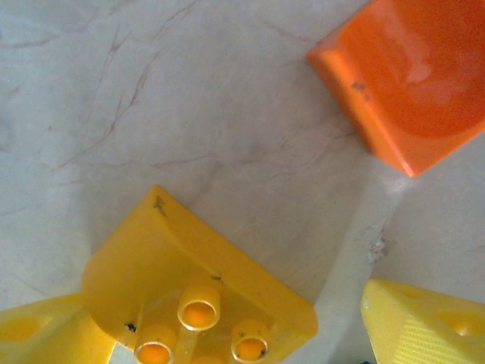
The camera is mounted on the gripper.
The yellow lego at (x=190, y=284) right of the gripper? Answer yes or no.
No.

